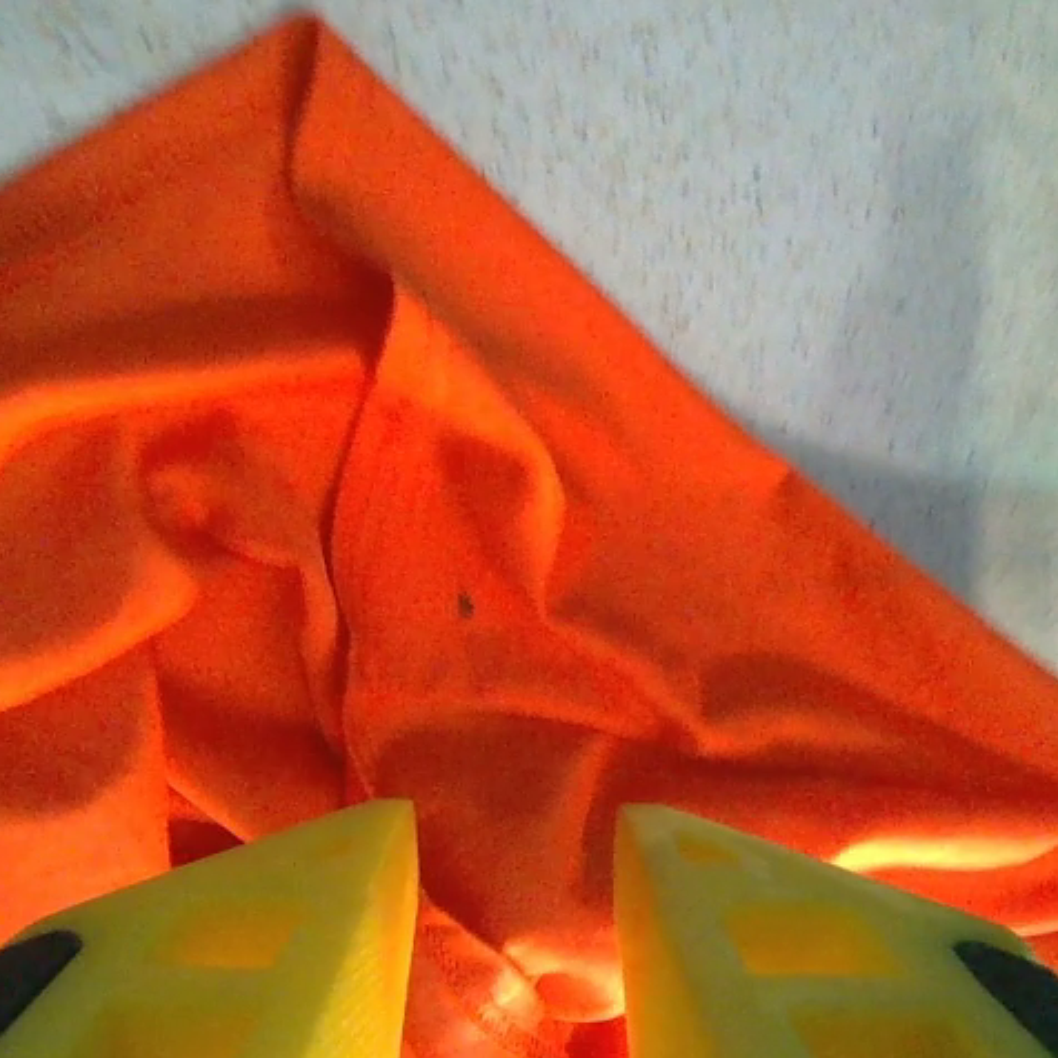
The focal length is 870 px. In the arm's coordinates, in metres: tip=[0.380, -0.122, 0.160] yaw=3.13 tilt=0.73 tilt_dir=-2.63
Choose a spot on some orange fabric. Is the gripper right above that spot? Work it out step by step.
Orange fabric: at (283, 501)
Where the gripper would land: (168, 620)
Gap right in the picture ≈ 0.031 m
Gap up in the picture ≈ 0.024 m
Picture right, in the arm's axes = (cos(yaw), sin(yaw)) = (cos(3.13), sin(3.13)) = (-1.000, 0.012)
Picture up, in the arm's axes = (-sin(yaw), cos(yaw)) = (-0.012, -1.000)
Move = gap right · picture right + gap up · picture up = 0.031 · (-1.000, 0.012) + 0.024 · (-0.012, -1.000) = (-0.031, -0.024) m
Goal = tip + move = (0.380, -0.122) + (-0.031, -0.024) = (0.349, -0.146) m
Length of the move = √((-0.031)² + (-0.024)²) = 0.039 m
Lined up (within 0.02 m)? 0.039 ≥ 0.02, so no
